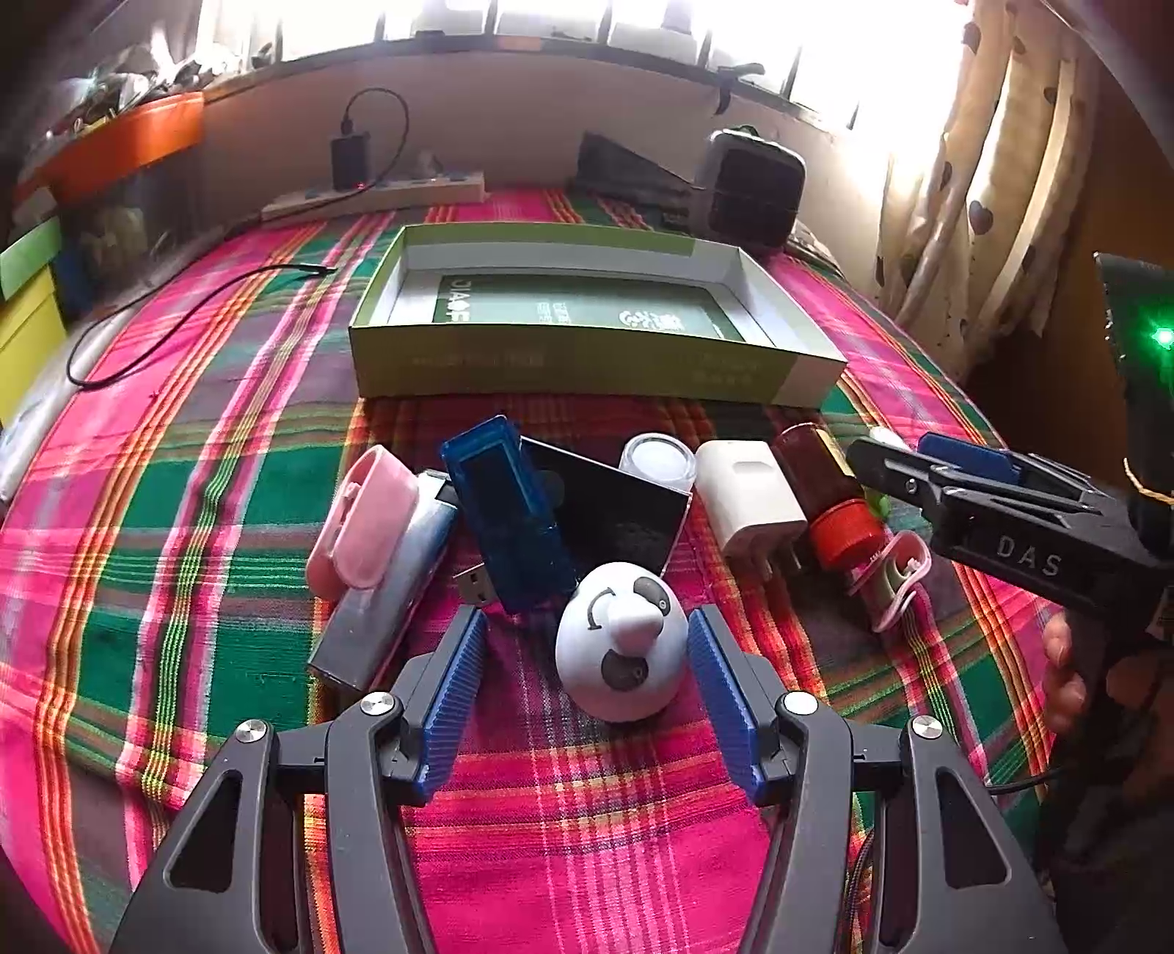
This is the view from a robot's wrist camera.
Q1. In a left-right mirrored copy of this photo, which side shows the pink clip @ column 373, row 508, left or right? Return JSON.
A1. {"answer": "right"}

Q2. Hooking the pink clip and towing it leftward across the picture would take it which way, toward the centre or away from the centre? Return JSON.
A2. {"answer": "away from the centre"}

